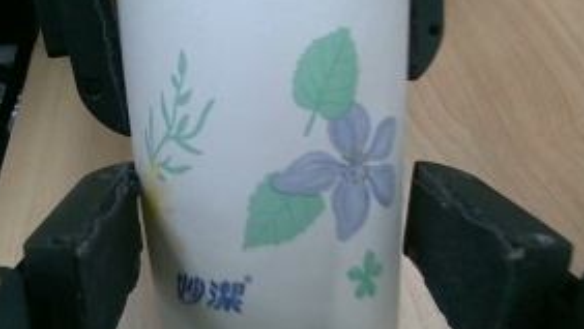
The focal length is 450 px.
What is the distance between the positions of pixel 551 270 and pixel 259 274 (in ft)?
0.13

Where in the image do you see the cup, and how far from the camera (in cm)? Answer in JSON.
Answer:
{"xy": [266, 129], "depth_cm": 6.6}

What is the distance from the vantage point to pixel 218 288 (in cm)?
7.1

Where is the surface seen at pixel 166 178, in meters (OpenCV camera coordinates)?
(-0.021, 0.002, 0.072)

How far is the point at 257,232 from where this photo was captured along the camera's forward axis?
6.9 centimetres

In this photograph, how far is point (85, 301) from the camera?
0.06 m

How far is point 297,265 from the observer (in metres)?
0.07

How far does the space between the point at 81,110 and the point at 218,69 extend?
242 mm

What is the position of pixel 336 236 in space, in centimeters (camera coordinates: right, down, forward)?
(0.7, 1.1, 7.1)

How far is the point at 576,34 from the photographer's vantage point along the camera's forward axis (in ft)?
0.90

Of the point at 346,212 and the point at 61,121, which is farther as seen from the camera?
the point at 61,121

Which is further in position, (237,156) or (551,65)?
(551,65)

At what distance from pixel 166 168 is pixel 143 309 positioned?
0.14 m

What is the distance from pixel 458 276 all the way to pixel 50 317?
6.4 cm

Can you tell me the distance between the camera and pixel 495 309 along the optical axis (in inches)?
2.71

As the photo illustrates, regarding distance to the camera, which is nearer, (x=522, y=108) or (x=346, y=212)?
(x=346, y=212)

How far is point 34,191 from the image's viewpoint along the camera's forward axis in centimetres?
23.6

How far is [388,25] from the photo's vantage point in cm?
7.4
